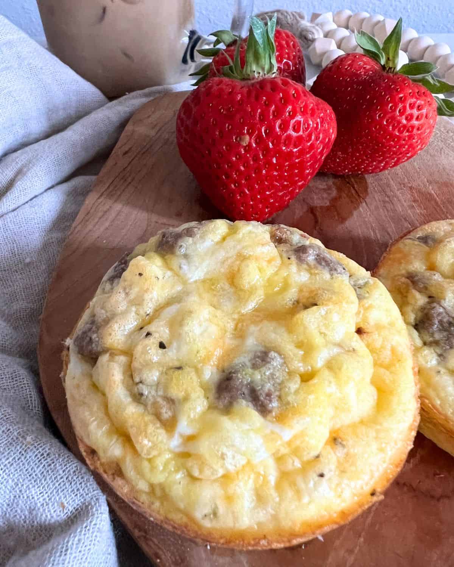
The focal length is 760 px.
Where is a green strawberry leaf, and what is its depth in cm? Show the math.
Location: (260, 50)
Opposite edges: (257, 76), (263, 22)
Size in pixels = sqrt((263 - 257)**2 + (76 - 22)**2) = 54 px
Real size ~ 1.4 cm
Distance from the camera = focal length * real size / size in pixels = 760 * 1.4 / 54 = 19.7 cm
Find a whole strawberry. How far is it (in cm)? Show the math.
Location: (253, 134)
Opposite edges: (248, 219), (260, 21)
Size in pixels = sqrt((260 - 248)**2 + (219 - 21)**2) = 198 px
Real size ~ 5.2 cm
Distance from the camera = focal length * real size / size in pixels = 760 * 5.2 / 198 = 20.0 cm
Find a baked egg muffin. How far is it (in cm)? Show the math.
Location: (242, 384)
Opposite edges: (75, 330), (412, 438)
Size in pixels = sqrt((412 - 75)**2 + (438 - 330)**2) = 354 px
Real size ~ 7.4 cm
Distance from the camera = focal length * real size / size in pixels = 760 * 7.4 / 354 = 15.9 cm
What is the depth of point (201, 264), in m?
0.174
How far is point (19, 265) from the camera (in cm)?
21.3
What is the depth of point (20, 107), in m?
0.247
